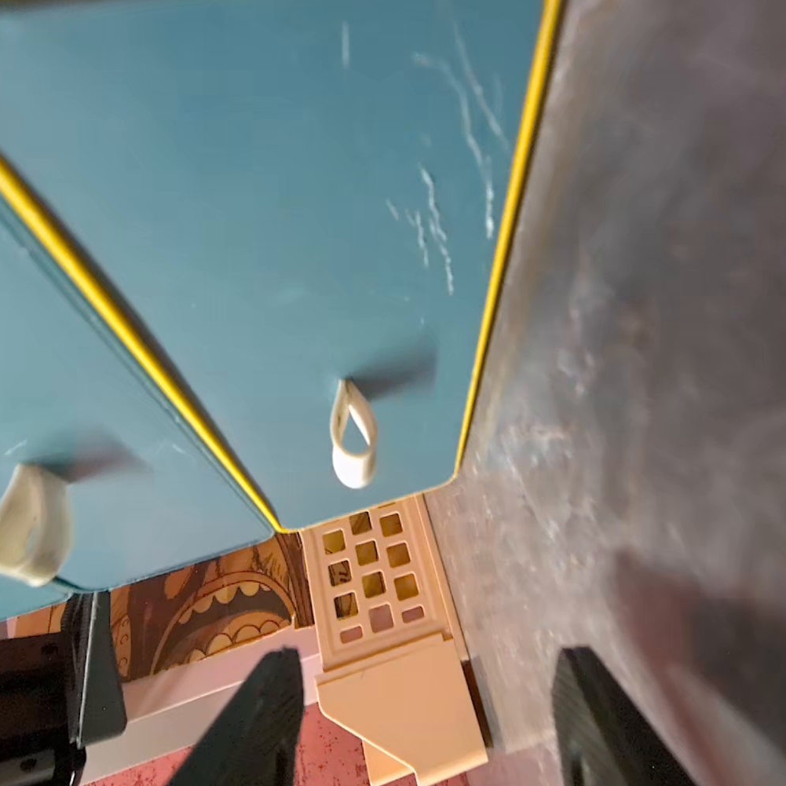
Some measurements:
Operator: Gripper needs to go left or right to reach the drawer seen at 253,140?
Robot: From the hand's current position, the drawer seen at 253,140 is to the left.
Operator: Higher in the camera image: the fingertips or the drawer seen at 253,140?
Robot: The drawer seen at 253,140 is higher in the camera image.
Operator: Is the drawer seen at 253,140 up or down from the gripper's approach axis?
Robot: To aim directly at the drawer seen at 253,140, the end effector must shift, in its own frame, up.
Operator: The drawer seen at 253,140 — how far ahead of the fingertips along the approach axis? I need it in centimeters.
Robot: The remaining forward travel before the fingers are even with the drawer seen at 253,140 is 1.1 cm.
